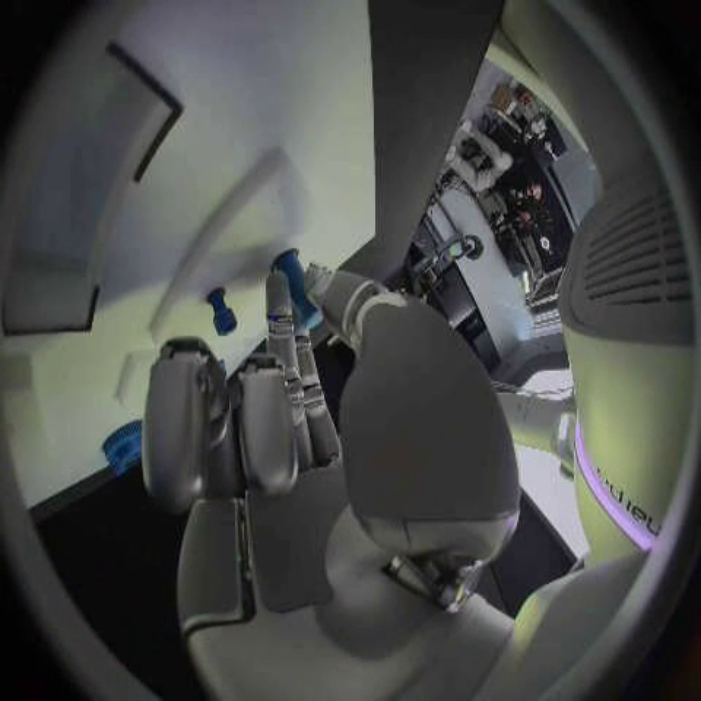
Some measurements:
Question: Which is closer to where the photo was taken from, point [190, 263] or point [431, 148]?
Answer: point [190, 263]

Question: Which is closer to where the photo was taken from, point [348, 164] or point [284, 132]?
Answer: point [284, 132]

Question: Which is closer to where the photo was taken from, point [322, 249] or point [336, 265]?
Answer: point [322, 249]

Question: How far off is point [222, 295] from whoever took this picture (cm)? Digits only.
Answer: 10.2

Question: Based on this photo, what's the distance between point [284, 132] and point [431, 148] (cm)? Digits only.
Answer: 14.6

